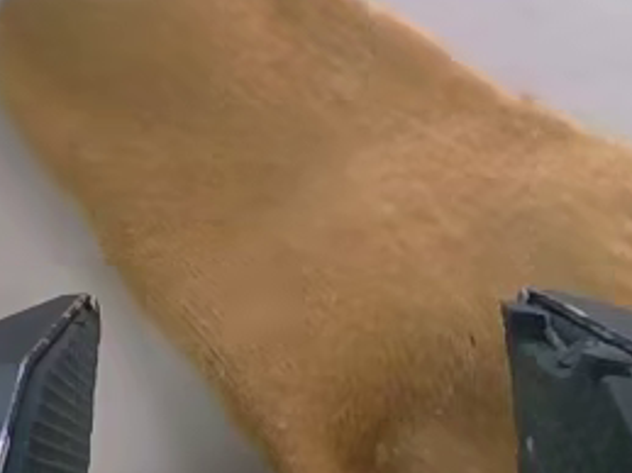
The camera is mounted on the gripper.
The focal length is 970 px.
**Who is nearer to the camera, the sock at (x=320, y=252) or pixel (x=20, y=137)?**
The sock at (x=320, y=252) is closer.

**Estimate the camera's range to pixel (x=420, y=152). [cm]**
The depth is 17.2 cm.

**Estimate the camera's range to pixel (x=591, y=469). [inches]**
It's about 3.1 in away.

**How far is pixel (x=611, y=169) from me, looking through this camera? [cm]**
Close to 16.4 cm.

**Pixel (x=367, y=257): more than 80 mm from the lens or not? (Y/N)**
Y.

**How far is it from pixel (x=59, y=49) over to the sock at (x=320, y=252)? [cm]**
Roughly 7.4 cm in a straight line.

